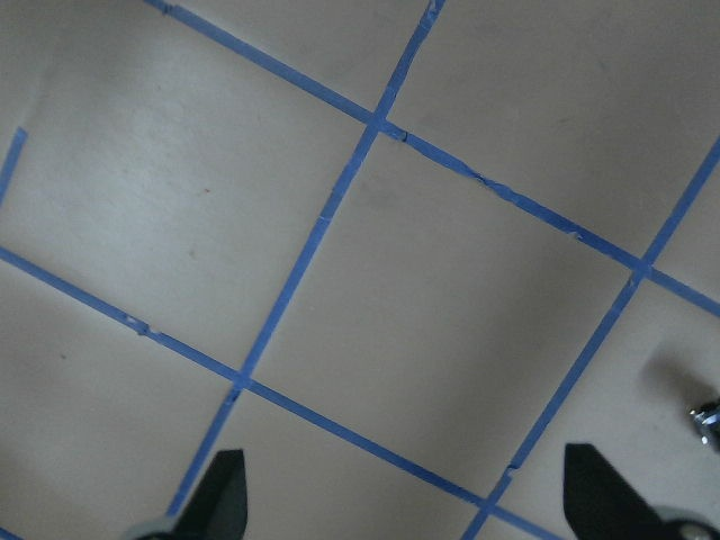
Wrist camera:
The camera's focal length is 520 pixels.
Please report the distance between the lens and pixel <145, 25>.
40.3 cm
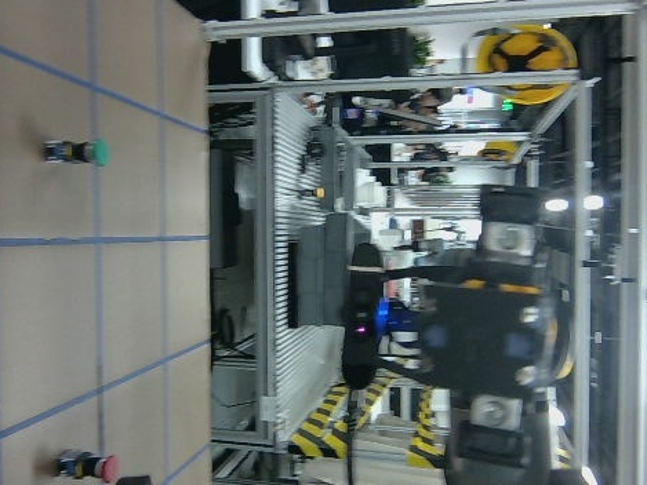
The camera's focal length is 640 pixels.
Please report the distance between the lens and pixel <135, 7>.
113.2 cm
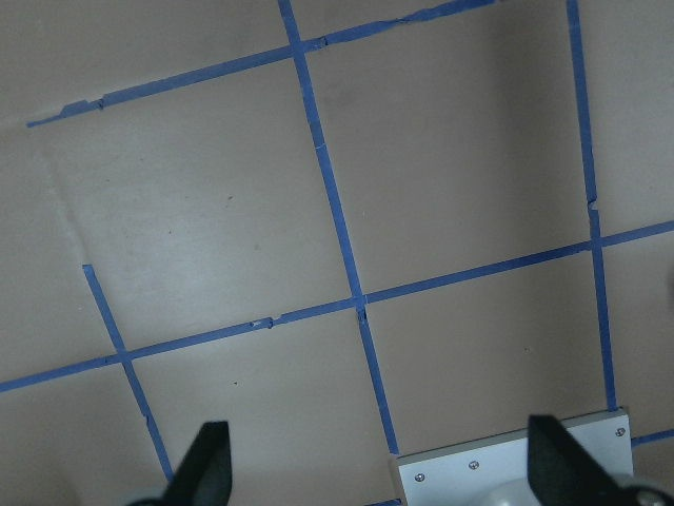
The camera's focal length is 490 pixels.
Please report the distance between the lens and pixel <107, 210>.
46.1 cm
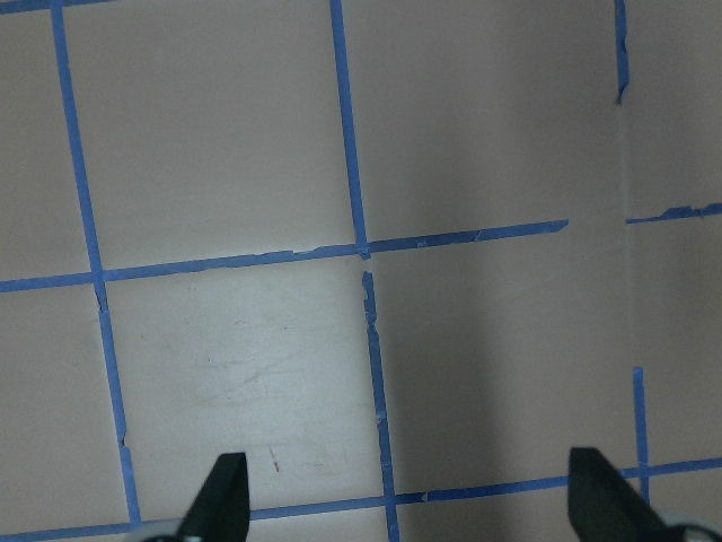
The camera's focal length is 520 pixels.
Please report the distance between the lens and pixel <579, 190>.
47.1 cm
